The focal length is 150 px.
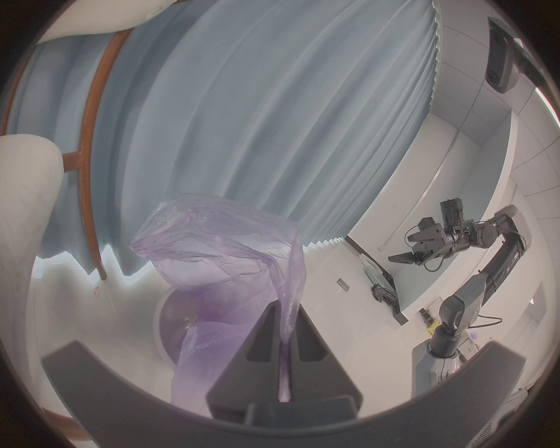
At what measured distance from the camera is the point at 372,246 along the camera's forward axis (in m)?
2.239

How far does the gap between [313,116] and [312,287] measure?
0.891 metres

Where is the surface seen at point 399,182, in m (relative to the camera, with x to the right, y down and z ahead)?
(1.832, -0.644, 1.903)

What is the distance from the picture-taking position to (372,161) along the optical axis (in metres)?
1.019

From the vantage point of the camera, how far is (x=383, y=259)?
212.6 cm

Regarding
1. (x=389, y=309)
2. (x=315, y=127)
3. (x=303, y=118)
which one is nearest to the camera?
(x=303, y=118)

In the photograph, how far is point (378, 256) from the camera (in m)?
2.180

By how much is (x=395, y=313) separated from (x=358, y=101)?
5.560 feet

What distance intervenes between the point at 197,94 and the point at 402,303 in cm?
198.1

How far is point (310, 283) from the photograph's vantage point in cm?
93.1

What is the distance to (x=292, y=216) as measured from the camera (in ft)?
2.780

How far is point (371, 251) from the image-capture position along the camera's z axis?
2.248m

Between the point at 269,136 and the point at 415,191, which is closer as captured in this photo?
the point at 269,136

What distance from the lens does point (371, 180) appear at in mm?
1310

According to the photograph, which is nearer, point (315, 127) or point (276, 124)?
point (276, 124)

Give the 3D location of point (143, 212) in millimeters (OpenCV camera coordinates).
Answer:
(-347, -31, 305)

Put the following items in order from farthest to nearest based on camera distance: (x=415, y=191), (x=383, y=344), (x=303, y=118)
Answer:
(x=415, y=191) > (x=383, y=344) > (x=303, y=118)

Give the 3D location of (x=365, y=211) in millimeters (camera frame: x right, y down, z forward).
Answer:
(1318, -211, 2136)

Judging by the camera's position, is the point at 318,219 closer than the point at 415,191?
Yes

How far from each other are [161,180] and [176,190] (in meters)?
0.052

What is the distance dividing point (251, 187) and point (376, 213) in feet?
7.730

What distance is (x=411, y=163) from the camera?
1.729m

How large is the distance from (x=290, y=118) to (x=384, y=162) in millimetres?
1382
